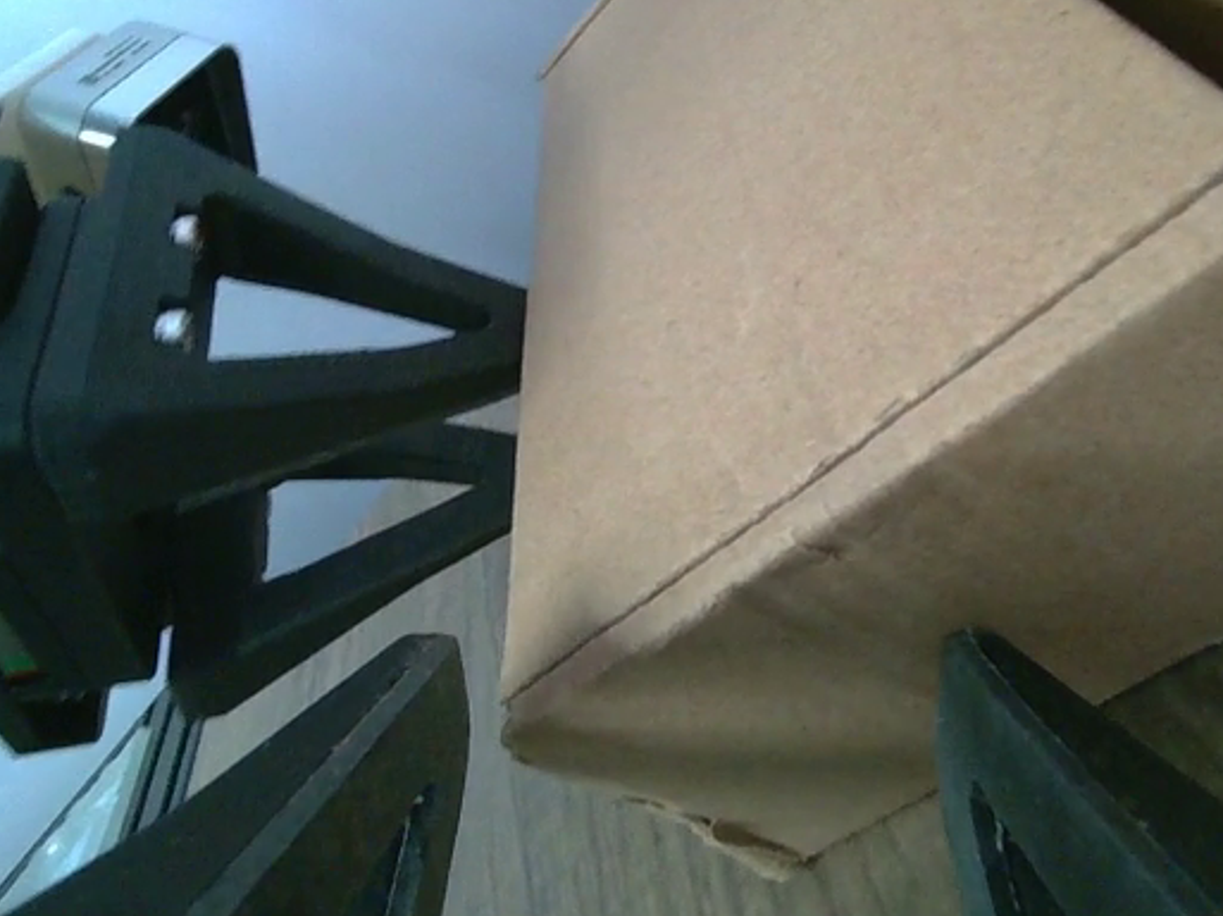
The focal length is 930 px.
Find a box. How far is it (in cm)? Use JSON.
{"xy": [942, 318], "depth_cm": 8.3}
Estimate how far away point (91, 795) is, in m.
0.427
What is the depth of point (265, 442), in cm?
13.2
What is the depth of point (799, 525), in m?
0.083
